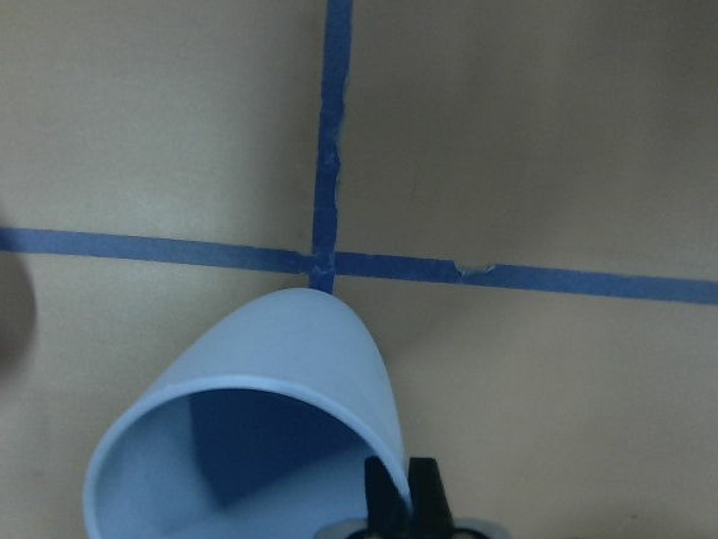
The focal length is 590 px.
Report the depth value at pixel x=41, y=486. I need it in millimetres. 268 millimetres
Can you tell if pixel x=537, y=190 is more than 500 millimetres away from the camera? no
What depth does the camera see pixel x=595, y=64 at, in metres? 0.217 metres
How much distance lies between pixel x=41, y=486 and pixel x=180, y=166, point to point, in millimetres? 165 millimetres
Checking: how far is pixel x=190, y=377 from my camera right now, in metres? 0.135 metres
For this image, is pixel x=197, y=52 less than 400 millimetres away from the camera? yes
